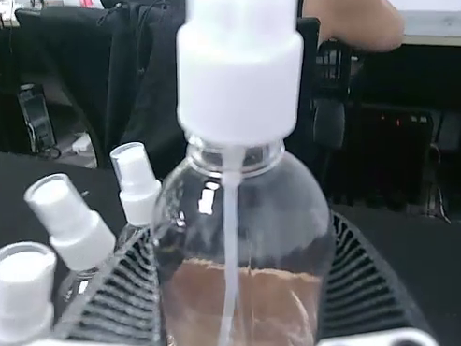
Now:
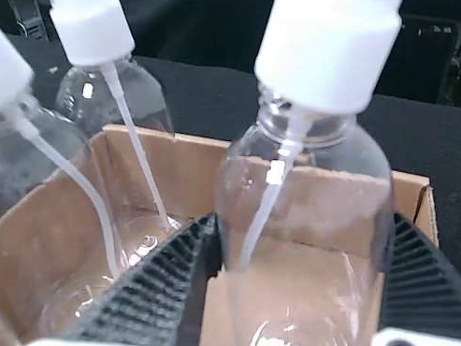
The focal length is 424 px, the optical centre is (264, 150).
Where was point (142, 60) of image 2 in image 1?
[156, 176]
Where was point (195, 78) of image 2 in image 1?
hidden
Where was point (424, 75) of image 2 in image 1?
[407, 160]
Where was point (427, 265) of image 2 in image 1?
on the gripper
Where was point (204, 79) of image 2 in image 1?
hidden
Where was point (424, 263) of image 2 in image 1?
on the gripper
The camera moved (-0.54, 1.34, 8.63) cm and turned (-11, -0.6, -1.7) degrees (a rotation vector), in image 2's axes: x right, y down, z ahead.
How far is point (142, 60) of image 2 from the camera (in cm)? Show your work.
Same point in image 1: (156, 176)
Lens distortion: small
Without the rotation = (156, 176) rotated by (11, 0.6, 1.7) degrees = (160, 91)
Shift in y = 91 − 60 = 31 px
Pixels from centre = 91 − 150 = -59 px
Depth = (focal length × move down − pixels from centre × move ahead) ÷ shift = (424 × 1.34 − (-59) × 8.63) ÷ 31 = (568.16 − (-509.17)) ÷ 31 = 1077.33 ÷ 31 = 34.8 cm
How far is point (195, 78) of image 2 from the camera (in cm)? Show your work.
Same point in image 1: hidden, so can't triangulate
Estimated depth ≈ 32.4 cm
